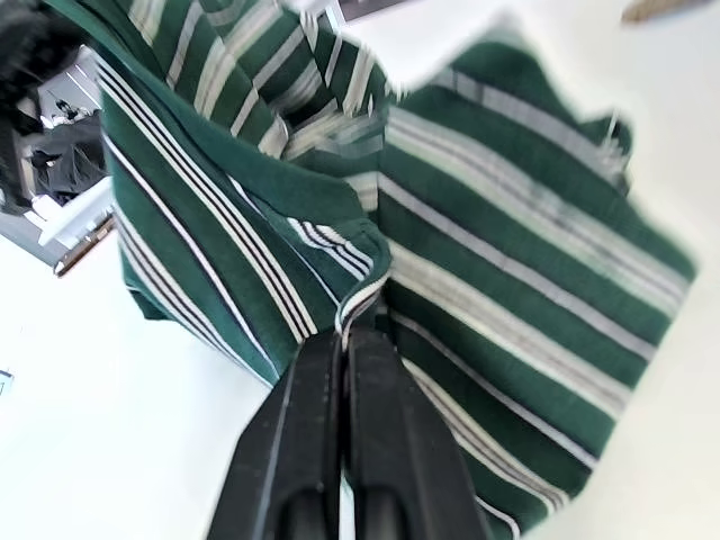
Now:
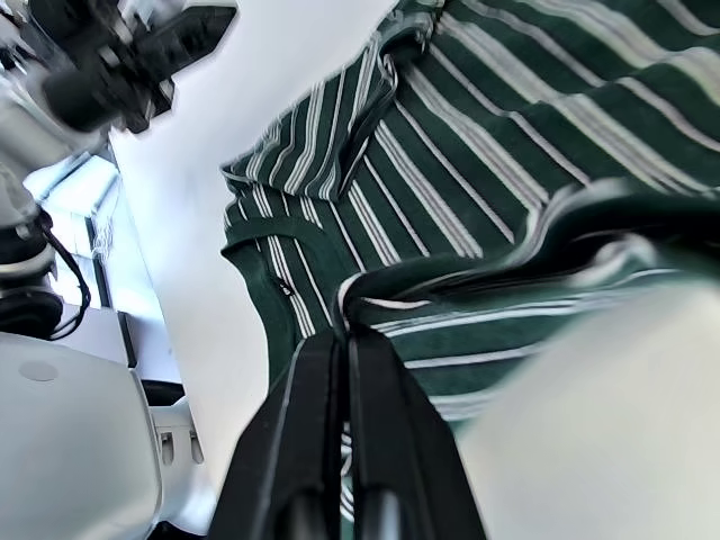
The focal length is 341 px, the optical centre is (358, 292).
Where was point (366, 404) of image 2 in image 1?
on the gripper
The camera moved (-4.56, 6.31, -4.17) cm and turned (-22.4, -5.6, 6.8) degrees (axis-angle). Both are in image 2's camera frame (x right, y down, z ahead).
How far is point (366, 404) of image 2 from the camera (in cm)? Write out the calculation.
Same point in image 1: it moves with the camera, so can't triangulate
Depth ~ 6.3 cm
